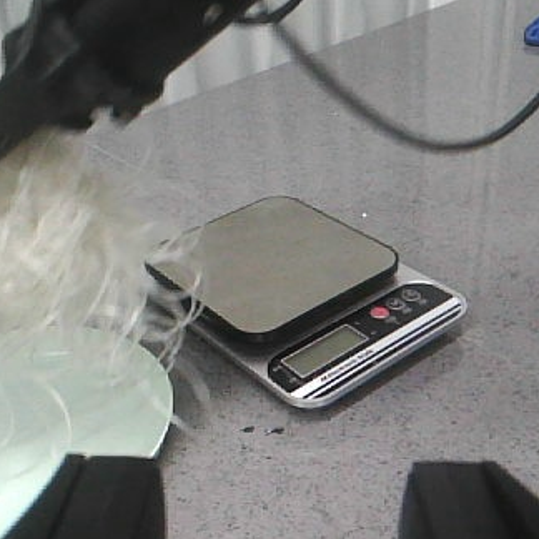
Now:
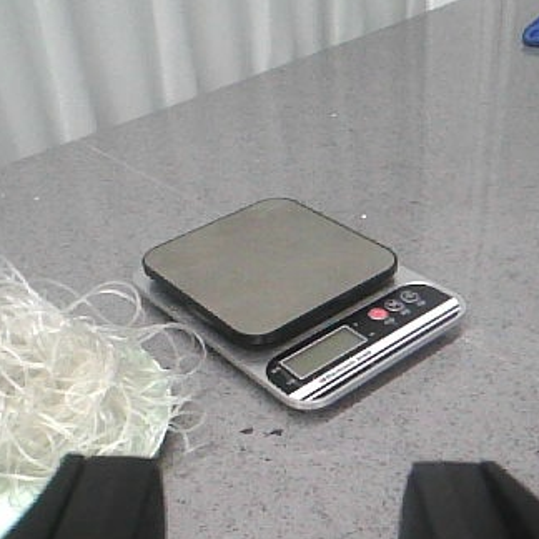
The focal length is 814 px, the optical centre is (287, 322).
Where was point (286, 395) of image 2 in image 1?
[288, 393]
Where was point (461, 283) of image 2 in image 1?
[462, 282]
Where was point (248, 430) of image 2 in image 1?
[249, 428]
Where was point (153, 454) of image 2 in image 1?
[153, 454]
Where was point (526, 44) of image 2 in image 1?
[527, 43]
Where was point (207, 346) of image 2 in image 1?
[207, 345]
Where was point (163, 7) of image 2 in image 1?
hidden
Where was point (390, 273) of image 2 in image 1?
[391, 272]
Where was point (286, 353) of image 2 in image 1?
[288, 351]
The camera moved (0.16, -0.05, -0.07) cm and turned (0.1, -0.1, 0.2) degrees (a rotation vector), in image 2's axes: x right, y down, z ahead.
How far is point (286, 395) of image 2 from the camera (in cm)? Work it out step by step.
Same point in image 1: (288, 393)
Lens distortion: small
Corrected for the turn = (288, 393) rotated by (-0.1, 0.1, -0.2) degrees = (290, 394)
Shift in x = 290 - 286 = 4 px, too small to triangulate
Estimated depth: about 46.4 cm
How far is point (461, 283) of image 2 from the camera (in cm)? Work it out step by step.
Same point in image 1: (462, 282)
Lens distortion: small
Corrected for the turn = (462, 282) rotated by (-0.1, 0.1, -0.2) degrees = (463, 283)
Shift in x = 463 - 461 = 2 px, too small to triangulate
Estimated depth: about 58.2 cm
